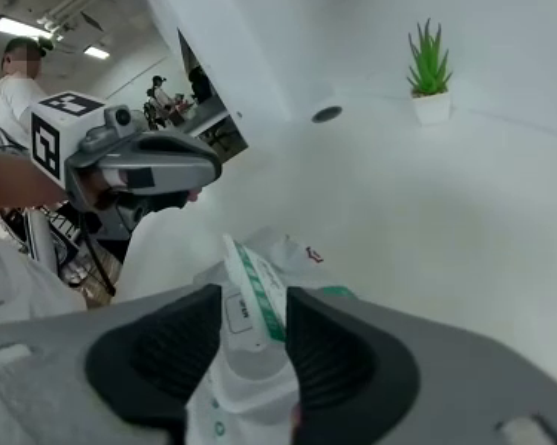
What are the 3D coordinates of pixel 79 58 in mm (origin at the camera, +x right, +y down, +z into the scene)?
(-4225, -3307, 2827)

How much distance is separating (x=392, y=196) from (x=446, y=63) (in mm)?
193

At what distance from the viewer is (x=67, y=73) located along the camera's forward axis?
2883mm

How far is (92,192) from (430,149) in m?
0.373

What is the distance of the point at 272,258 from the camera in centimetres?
19.3

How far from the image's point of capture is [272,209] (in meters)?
0.314

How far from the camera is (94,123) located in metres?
0.155

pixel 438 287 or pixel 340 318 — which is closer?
pixel 340 318

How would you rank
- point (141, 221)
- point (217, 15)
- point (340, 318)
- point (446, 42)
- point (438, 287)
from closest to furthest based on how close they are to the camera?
1. point (340, 318)
2. point (438, 287)
3. point (446, 42)
4. point (141, 221)
5. point (217, 15)

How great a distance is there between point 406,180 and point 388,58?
23.9 cm

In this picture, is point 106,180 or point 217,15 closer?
point 106,180

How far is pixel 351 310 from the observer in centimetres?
8.8

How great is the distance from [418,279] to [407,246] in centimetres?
3.3

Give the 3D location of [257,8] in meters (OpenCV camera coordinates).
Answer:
(-0.047, -0.636, 0.480)

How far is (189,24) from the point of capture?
22.90 inches

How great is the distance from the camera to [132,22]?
115.05 inches

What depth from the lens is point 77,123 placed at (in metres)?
0.134

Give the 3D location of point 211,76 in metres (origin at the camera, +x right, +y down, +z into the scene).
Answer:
(-0.260, -0.574, 0.737)

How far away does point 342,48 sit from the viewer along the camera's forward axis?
36.9 cm

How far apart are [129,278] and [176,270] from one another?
124mm

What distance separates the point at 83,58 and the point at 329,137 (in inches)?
232.54

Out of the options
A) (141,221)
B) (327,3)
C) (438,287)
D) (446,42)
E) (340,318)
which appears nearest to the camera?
(340,318)
